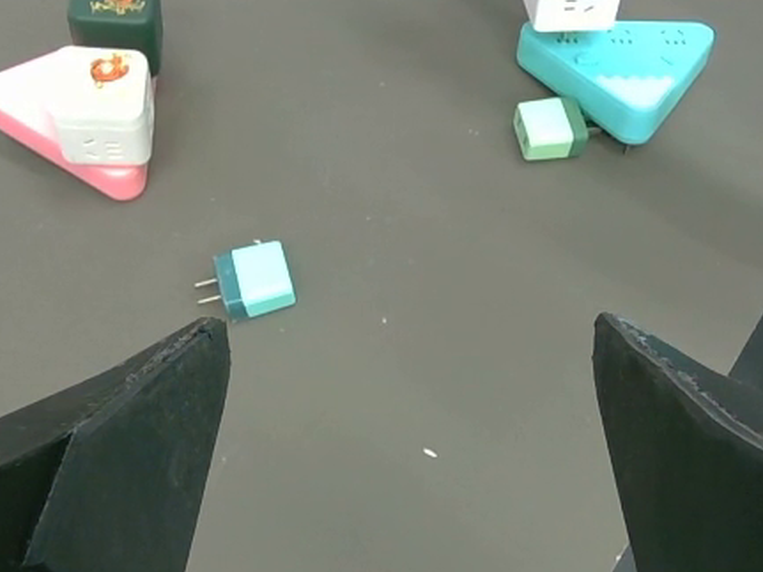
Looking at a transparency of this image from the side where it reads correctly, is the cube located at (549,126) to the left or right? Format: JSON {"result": "right"}
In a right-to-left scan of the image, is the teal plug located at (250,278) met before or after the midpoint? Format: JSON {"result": "after"}
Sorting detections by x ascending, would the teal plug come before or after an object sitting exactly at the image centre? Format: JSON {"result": "before"}
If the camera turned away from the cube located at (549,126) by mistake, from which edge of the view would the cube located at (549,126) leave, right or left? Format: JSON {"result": "right"}
